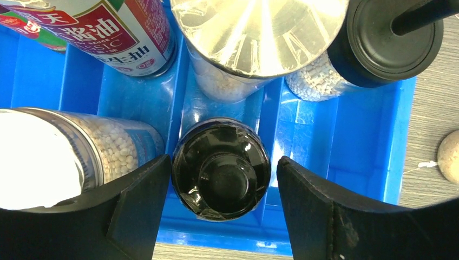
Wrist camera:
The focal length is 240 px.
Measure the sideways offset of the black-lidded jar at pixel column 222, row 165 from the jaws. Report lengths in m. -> right 0.001
